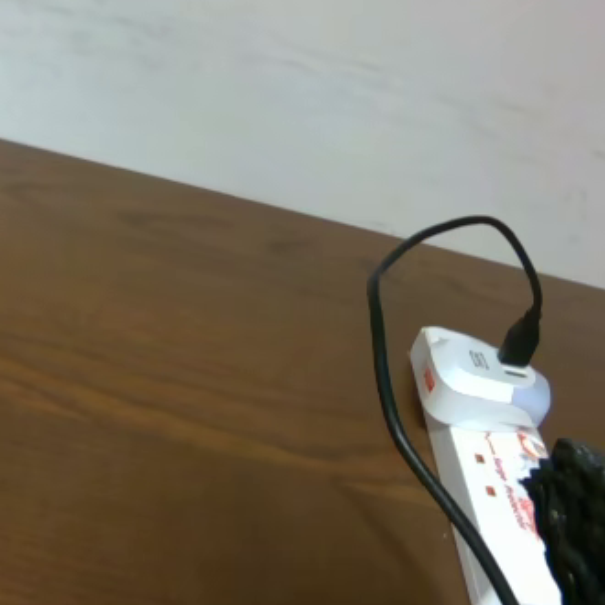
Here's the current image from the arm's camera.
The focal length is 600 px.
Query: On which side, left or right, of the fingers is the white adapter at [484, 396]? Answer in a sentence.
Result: The white adapter at [484, 396] is positioned to the gripper's right.
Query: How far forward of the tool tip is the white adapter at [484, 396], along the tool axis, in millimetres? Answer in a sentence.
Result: The white adapter at [484, 396] lies ahead of the gripper tips, along the gripper axis, by 199 millimetres.
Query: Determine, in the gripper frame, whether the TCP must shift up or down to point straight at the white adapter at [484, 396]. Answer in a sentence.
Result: For pointing at the white adapter at [484, 396], the required vertical shift in gripper coordinates is down.
